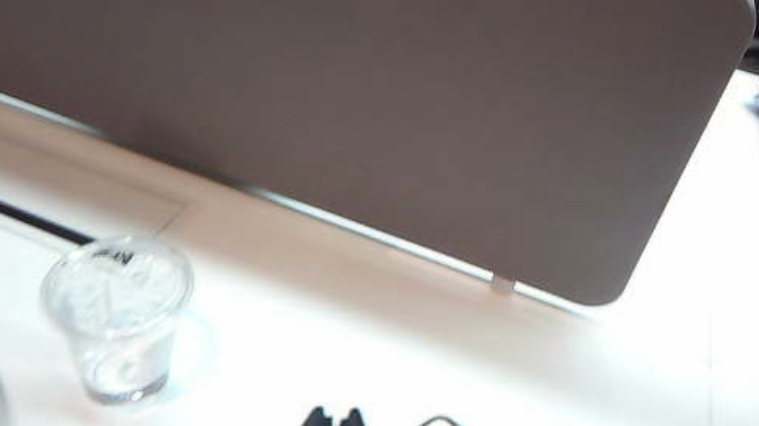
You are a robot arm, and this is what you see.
### From where this photo was taken, how far away is the smallest cup at (118, 319)? I need it in inches.
18.3 inches

### What would a ruler say the smallest cup at (118, 319) is, lengthwise? I need it in inches.
4.7 inches

